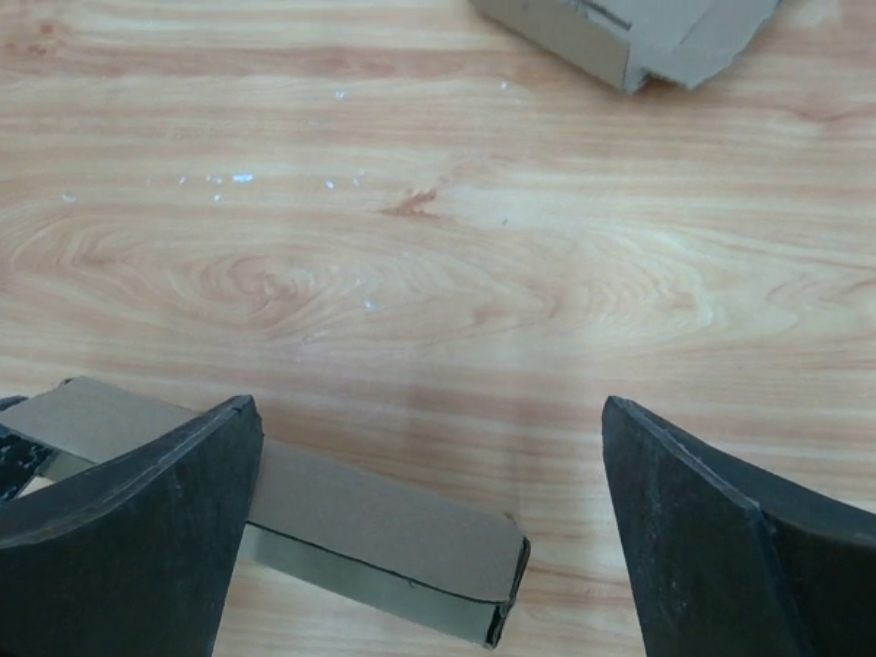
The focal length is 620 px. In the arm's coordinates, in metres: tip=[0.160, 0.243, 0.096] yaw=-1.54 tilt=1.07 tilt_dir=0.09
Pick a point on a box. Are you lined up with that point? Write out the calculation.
Box: at (409, 551)
Going straight down, the gripper lands at: (444, 436)
Error right in the image ≈ 0.001 m
Error up in the image ≈ -0.030 m
Image right, in the arm's axes = (cos(yaw), sin(yaw)) = (cos(-1.54), sin(-1.54)) = (0.031, -1.000)
Image up, in the arm's axes = (-sin(yaw), cos(yaw)) = (1.000, 0.031)
Move = error right × image right + error up × image up = 0.001 × (0.031, -1.000) + (-0.030) × (1.000, 0.031) = (-0.030, -0.002) m
Target = tip + move = (0.160, 0.243) + (-0.030, -0.002) = (0.130, 0.241) m
Length of the move = √((-0.030)² + (-0.002)²) = 0.030 m
Lined up (within 0.02 m)? 0.030 ≥ 0.02, so no
